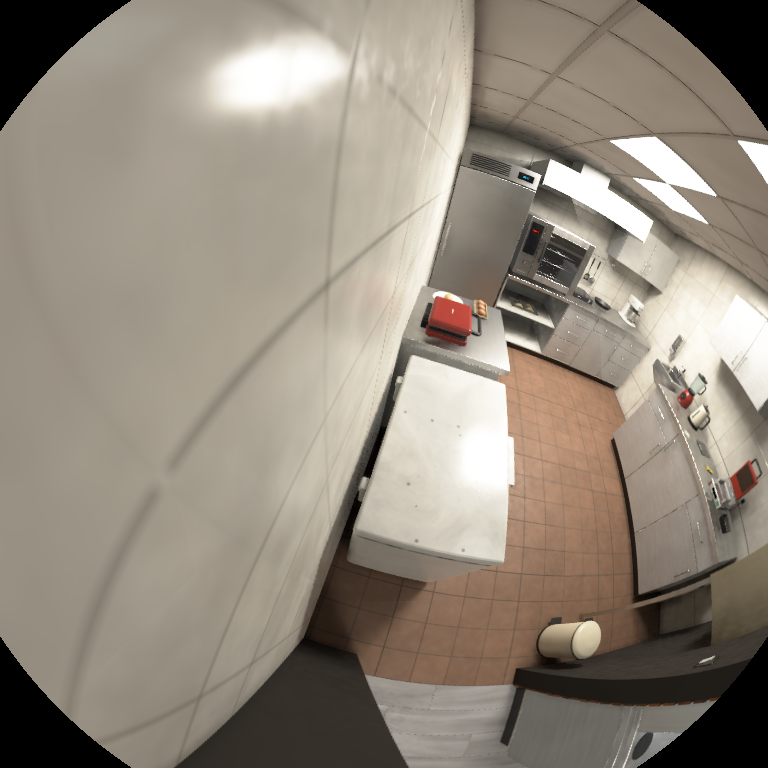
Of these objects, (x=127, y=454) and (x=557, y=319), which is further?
(x=557, y=319)

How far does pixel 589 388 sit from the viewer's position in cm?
292.7

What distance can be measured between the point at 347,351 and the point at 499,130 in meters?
3.36

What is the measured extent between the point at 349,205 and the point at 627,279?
13.912ft

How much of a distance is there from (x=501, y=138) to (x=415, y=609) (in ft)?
13.91

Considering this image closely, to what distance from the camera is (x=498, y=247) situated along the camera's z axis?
227.9 cm

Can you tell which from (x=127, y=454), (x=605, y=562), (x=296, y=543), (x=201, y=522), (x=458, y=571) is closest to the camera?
(x=127, y=454)

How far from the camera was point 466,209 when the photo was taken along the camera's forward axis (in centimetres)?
212.2

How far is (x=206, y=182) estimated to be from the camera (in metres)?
0.07

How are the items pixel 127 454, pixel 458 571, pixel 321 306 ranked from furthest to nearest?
pixel 458 571 → pixel 321 306 → pixel 127 454

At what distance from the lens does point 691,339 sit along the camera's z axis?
1.65 metres

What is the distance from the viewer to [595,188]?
156.6 centimetres

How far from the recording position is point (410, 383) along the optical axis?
123.9cm

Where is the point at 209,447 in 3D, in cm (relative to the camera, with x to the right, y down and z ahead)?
(-9.5, 3.5, 12.8)

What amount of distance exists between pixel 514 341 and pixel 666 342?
209.6 centimetres

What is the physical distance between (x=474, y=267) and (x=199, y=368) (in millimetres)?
2828

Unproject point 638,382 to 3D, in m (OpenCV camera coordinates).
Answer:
(3.309, -0.020, 2.526)

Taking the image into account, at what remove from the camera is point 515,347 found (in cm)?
315.3

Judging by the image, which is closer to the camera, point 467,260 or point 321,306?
point 321,306

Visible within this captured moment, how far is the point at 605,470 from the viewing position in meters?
2.05

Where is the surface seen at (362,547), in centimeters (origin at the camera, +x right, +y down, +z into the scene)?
(-8.1, 61.8, 92.0)

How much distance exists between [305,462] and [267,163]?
0.32 meters

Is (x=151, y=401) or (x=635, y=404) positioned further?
(x=635, y=404)
